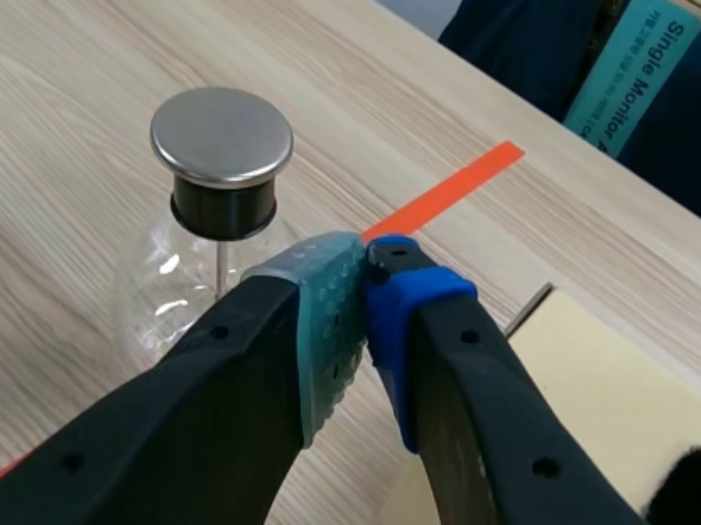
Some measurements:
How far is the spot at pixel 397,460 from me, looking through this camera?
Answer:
about 34.0 cm
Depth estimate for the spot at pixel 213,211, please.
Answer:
about 24.8 cm
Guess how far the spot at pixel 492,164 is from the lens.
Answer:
about 50.0 cm
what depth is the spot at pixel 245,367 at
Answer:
about 8.8 cm
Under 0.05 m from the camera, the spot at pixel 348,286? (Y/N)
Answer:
N
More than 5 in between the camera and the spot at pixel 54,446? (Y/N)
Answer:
N
